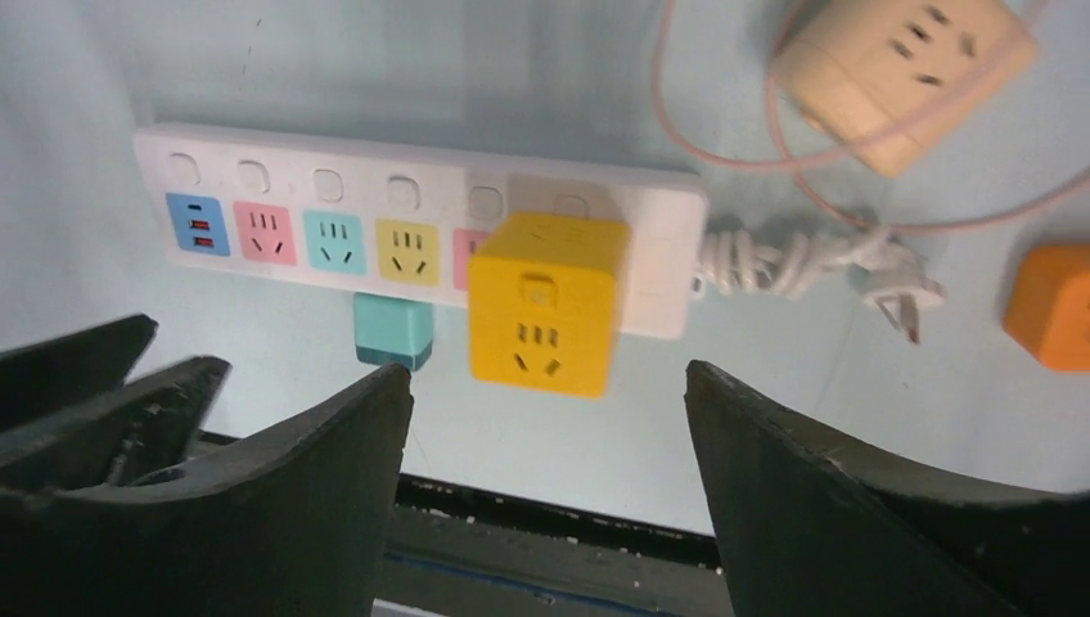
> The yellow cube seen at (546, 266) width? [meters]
0.059 m
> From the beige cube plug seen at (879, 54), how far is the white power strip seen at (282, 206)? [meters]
I get 0.274 m.
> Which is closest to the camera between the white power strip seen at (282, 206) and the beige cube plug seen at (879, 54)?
It looks like the beige cube plug is nearer.
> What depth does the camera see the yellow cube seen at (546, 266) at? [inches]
The yellow cube seen at (546, 266) sits about 8.2 in away.
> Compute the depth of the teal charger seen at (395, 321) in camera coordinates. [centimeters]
That's 31.2 cm.
